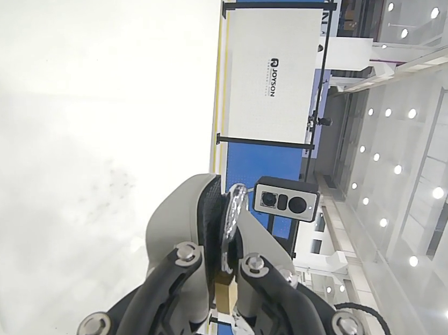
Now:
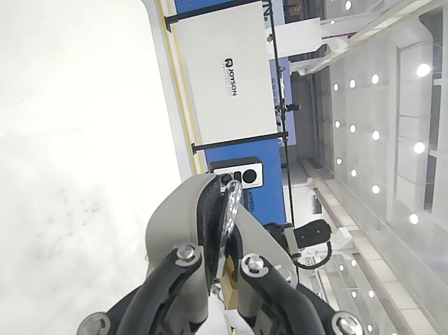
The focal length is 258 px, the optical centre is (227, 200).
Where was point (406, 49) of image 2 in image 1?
out of view
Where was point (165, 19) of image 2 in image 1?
[223, 4]
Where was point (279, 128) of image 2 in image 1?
[306, 140]
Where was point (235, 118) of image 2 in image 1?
[266, 118]
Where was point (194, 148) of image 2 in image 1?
[219, 138]
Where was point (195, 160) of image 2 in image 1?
[216, 150]
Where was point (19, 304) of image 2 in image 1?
[49, 265]
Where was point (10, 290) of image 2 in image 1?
[44, 250]
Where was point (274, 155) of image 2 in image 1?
[295, 165]
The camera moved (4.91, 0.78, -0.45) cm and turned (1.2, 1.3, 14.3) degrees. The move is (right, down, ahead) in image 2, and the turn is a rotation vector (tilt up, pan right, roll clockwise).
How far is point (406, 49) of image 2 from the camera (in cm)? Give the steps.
In image 1: out of view, so can't triangulate
Depth by eye ≈ 541.5 cm
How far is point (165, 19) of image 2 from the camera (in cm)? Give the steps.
In image 1: (223, 4)
Lens distortion: too large to triangulate
Depth by eye ≈ 272.7 cm
